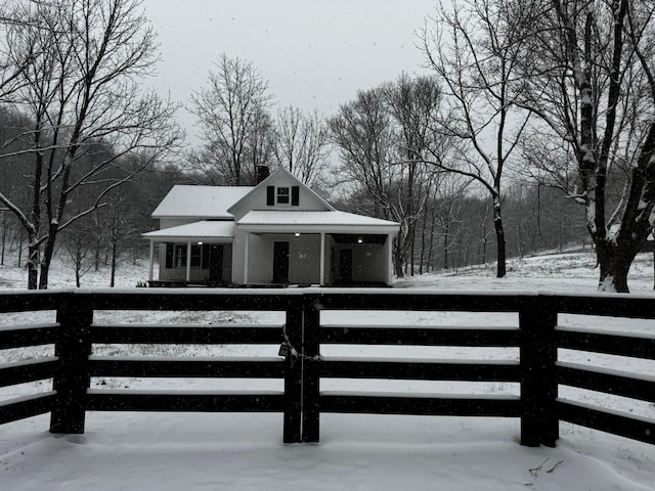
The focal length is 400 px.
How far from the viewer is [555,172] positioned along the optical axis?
1750 cm

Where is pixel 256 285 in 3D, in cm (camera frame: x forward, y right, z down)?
(2058, -363, 206)

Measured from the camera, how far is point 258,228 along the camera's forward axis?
65.5 ft

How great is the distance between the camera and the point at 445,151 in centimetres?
2995

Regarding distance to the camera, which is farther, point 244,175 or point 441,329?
point 244,175

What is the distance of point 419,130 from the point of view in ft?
99.3

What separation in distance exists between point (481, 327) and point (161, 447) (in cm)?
288

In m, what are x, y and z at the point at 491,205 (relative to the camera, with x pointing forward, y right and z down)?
(56.47, 23.02, -5.67)

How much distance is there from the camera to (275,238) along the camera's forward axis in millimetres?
22953

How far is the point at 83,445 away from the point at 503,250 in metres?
23.4

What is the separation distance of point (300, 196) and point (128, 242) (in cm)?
2407

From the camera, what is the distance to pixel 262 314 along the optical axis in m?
13.8

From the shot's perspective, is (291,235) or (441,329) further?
(291,235)

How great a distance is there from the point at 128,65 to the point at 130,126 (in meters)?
2.85

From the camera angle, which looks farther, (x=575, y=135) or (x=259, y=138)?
(x=259, y=138)

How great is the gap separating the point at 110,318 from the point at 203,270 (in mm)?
11176

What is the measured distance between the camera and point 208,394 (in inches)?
137

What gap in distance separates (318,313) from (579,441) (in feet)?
8.14

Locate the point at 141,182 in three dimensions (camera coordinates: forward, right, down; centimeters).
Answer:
(4997, -2304, -781)

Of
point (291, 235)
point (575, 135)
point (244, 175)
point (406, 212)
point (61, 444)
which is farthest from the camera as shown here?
point (244, 175)

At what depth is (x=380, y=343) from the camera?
135 inches

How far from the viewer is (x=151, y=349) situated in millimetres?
7867

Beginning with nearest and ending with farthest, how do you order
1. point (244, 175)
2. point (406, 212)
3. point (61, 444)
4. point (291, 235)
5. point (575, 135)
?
point (61, 444), point (575, 135), point (291, 235), point (406, 212), point (244, 175)
